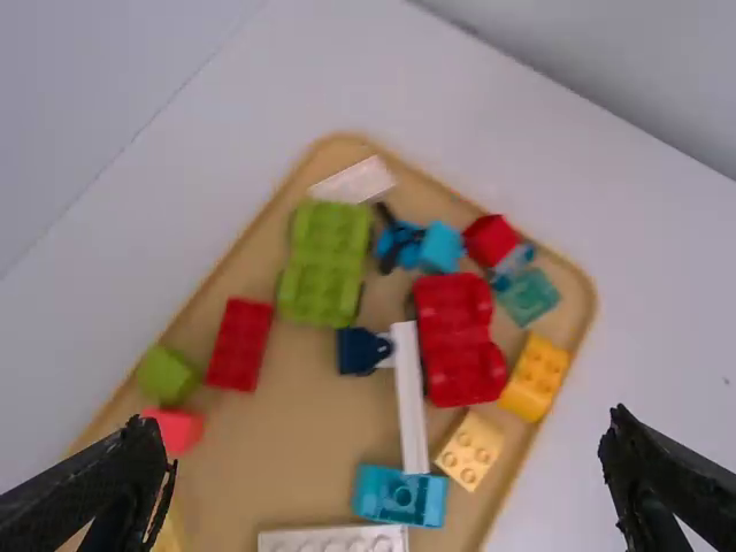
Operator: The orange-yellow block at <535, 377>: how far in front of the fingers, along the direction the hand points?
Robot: 18.9 cm
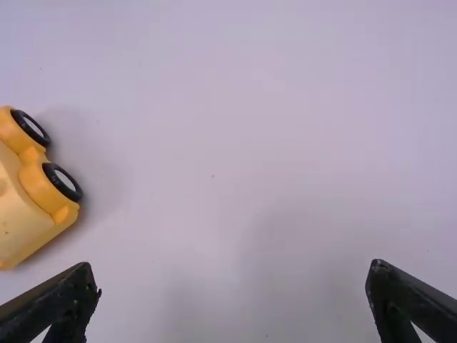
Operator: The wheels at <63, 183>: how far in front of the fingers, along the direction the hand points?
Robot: 6.6 cm
